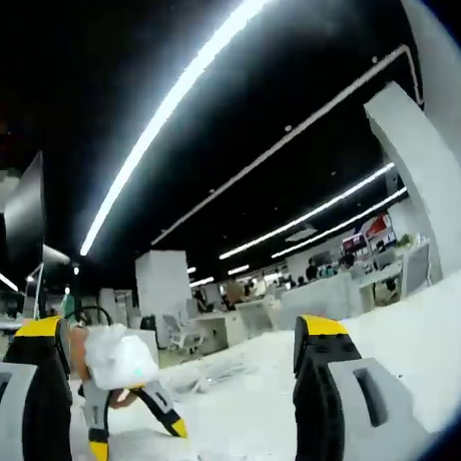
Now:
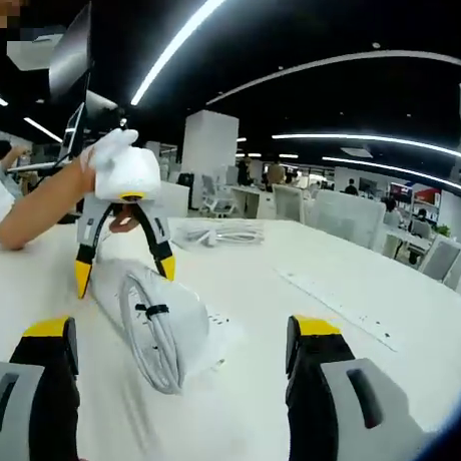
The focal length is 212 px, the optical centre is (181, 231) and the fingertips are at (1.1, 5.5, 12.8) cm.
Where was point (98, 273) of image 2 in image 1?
[113, 447]
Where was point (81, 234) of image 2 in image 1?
[89, 418]
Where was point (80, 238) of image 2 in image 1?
[89, 422]
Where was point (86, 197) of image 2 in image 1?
[85, 385]
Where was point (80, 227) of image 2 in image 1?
[86, 413]
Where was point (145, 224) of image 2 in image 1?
[148, 402]
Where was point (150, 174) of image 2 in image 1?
[147, 364]
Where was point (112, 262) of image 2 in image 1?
[122, 435]
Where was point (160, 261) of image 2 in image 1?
[170, 425]
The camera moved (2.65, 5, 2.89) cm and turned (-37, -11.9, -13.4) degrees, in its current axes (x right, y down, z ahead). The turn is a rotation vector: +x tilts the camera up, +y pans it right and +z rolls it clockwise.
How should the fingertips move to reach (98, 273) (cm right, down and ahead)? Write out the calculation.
In image 1: (113, 447)
Lens distortion: too large to triangulate
Estimated depth ≈ 27.3 cm
Right of the camera ≈ -11.4 cm
Down from the camera ≈ 5.8 cm
From the fingertips = (right, down, depth) - fingertips = (-11.4, 5.8, 27.3) - (1.1, 5.5, 12.8) = (-12.5, 0.3, 14.5) cm
Between the fingers? no
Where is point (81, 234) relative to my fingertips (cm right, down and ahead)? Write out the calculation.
In image 1: (89, 418)
Lens distortion: too large to triangulate
Estimated depth ≈ 24.6 cm
Right of the camera ≈ -12.6 cm
Down from the camera ≈ 0.4 cm
From the fingertips = (right, down, depth) - fingertips = (-12.6, 0.4, 24.6) - (1.1, 5.5, 12.8) = (-13.7, -5.1, 11.8) cm
Between the fingers? no
